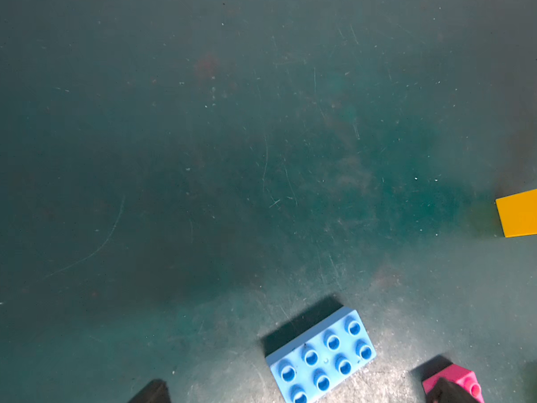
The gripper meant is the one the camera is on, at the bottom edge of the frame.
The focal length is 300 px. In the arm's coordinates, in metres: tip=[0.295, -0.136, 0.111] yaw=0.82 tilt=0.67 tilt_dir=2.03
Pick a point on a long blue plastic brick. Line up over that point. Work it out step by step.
Long blue plastic brick: at (322, 357)
Going straight down, the gripper lands at: (260, 342)
Gap right in the picture: about 0.034 m
Gap up in the picture: about -0.006 m
Picture right, in the arm's axes = (cos(yaw), sin(yaw)) = (cos(0.82), sin(0.82)) = (0.682, 0.731)
Picture up, in the arm's axes = (-sin(yaw), cos(yaw)) = (-0.731, 0.682)
Move = gap right * picture right + gap up * picture up = 0.034 * (0.682, 0.731) + (-0.006) * (-0.731, 0.682) = (0.028, 0.021) m
Target = tip + move = (0.295, -0.136) + (0.028, 0.021) = (0.323, -0.115) m
Distance to move = sqrt(0.028^2 + 0.021^2) = 0.035 m
Already lined up (within 0.02 m)? 0.035 >= 0.02, so no
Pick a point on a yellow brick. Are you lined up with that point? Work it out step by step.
Yellow brick: at (532, 212)
Going straight down, the gripper lands at: (260, 342)
Gap right in the picture: about 0.197 m
Gap up in the picture: about 0.083 m
Picture right, in the arm's axes = (cos(yaw), sin(yaw)) = (cos(0.82), sin(0.82)) = (0.682, 0.731)
Picture up, in the arm's axes = (-sin(yaw), cos(yaw)) = (-0.731, 0.682)
Move = gap right * picture right + gap up * picture up = 0.197 * (0.682, 0.731) + 0.083 * (-0.731, 0.682) = (0.074, 0.201) m
Target = tip + move = (0.295, -0.136) + (0.074, 0.201) = (0.369, 0.065) m
Distance to move = sqrt(0.074^2 + 0.201^2) = 0.214 m
Lined up (within 0.02 m)? 0.214 >= 0.02, so no
